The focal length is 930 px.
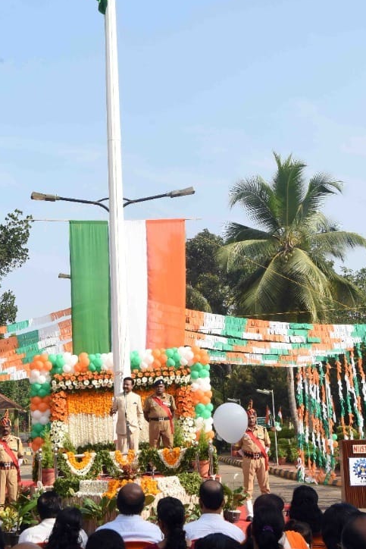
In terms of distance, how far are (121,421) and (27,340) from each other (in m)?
5.14

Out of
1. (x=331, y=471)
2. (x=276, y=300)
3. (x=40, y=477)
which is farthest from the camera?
(x=276, y=300)

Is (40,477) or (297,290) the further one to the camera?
(297,290)

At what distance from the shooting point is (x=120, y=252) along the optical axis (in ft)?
59.3

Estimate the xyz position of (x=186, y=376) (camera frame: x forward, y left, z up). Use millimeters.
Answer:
(21264, -82, -2321)

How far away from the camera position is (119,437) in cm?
1668

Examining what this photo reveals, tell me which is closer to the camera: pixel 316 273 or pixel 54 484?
pixel 54 484

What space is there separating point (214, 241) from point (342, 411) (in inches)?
1356

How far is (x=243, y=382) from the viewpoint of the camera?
45.5 meters

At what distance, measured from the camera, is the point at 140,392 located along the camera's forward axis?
69.5 feet

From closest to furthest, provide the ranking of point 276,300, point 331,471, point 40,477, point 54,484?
point 54,484 < point 40,477 < point 331,471 < point 276,300

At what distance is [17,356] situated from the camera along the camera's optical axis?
2133 centimetres

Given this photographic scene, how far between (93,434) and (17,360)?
8.04 ft

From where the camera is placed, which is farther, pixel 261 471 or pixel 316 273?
pixel 316 273

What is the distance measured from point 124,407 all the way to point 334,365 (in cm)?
1669

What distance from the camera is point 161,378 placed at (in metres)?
21.0

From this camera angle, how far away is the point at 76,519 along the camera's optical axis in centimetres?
661

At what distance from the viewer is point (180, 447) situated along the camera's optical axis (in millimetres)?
16496

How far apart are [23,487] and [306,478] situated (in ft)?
31.6

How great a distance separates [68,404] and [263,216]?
15.0 meters

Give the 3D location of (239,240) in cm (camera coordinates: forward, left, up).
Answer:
(3480, -211, 126)

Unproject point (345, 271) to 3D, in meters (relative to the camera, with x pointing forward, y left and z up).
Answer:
(49.77, -8.59, 0.15)

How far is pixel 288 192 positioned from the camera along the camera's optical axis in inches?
1324
